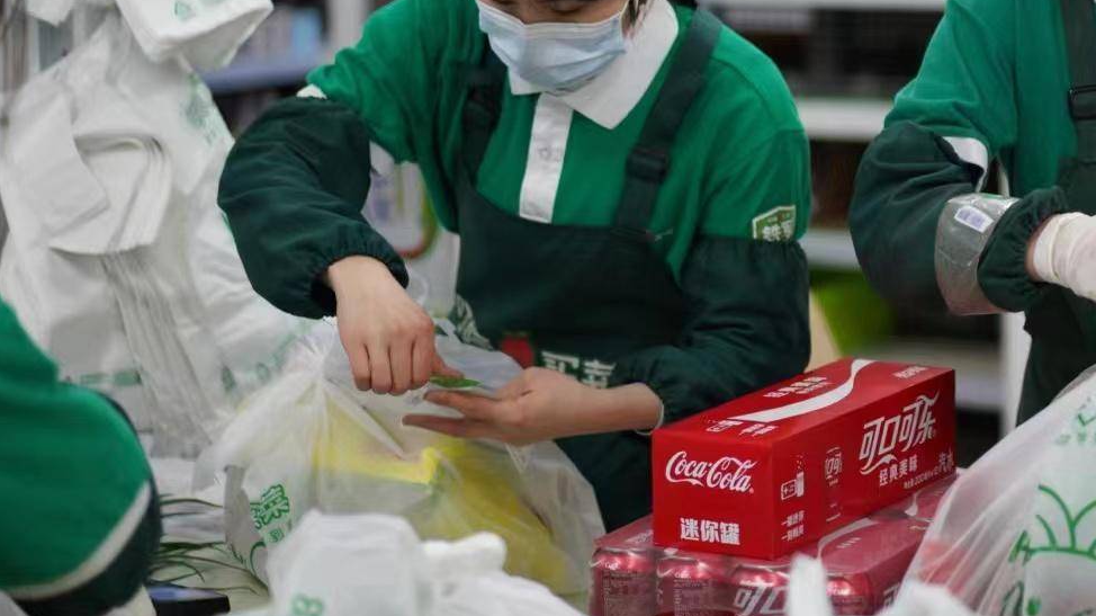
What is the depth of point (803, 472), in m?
1.731
